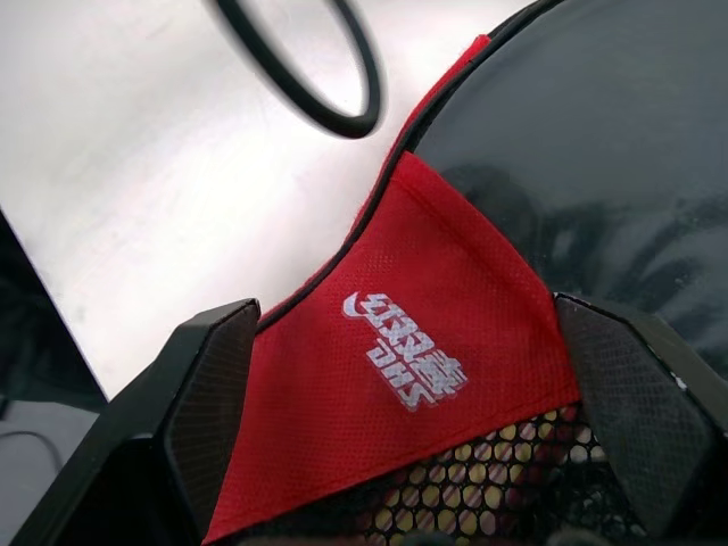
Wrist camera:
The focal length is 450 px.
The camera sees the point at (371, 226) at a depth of 12 cm.
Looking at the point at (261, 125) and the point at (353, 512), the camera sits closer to the point at (353, 512).
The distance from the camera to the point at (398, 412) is 10 cm.
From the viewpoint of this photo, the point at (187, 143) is 19 cm away.
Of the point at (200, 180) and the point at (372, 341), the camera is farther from the point at (200, 180).
